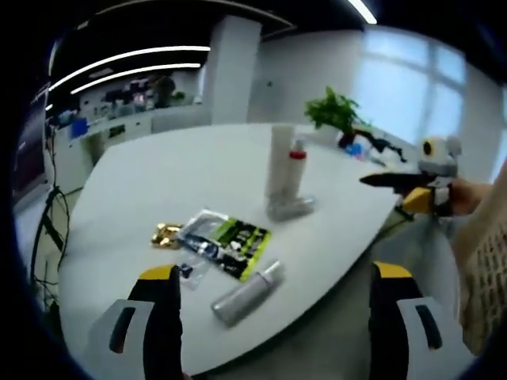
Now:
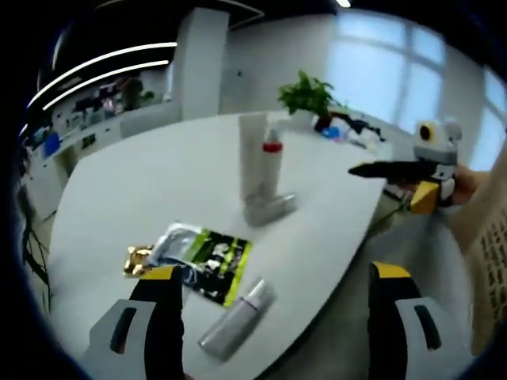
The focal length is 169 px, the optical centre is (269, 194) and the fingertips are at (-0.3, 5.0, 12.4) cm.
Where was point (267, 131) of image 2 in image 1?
[293, 141]
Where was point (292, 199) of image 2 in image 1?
[311, 203]
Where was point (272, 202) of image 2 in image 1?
[293, 202]
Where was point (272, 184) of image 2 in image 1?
[294, 187]
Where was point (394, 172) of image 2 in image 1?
[399, 183]
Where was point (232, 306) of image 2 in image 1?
[247, 280]
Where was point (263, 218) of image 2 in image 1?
[283, 214]
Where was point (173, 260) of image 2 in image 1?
[200, 238]
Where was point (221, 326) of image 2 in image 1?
[236, 293]
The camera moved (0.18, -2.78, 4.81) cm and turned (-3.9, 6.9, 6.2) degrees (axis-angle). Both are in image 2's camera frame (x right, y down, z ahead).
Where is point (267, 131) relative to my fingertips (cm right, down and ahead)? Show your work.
In image 1: (293, 141)
Lens distortion: small
Without the rotation = (293, 141) rotated by (3.9, -6.9, -6.2) degrees = (266, 127)
Disparity in y = 127 - 131 = -4 px, too small to triangulate
Estimated depth ≈ 28.3 cm
Right of the camera ≈ -0.4 cm
Down from the camera ≈ -11.3 cm
Offset = (right, down, depth) - fingertips = (-0.4, -11.3, 28.3) - (-0.3, 5.0, 12.4) = (-0.1, -16.3, 15.9) cm
Between the fingers? no
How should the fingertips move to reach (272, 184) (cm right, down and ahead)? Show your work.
In image 1: (294, 187)
Lens distortion: too large to triangulate
Estimated depth ≈ 33.9 cm
Right of the camera = (x - centre x) · depth / focal length = (272 - 269) · 33.9 / 169 = 0.6 cm
Down from the camera = (y - centre y) · depth / focal length = (184 - 194) · 33.9 / 169 = -2.0 cm
Offset = (right, down, depth) - fingertips = (0.6, -2.0, 33.9) - (-0.3, 5.0, 12.4) = (0.9, -7.0, 21.5) cm
Between the fingers? no
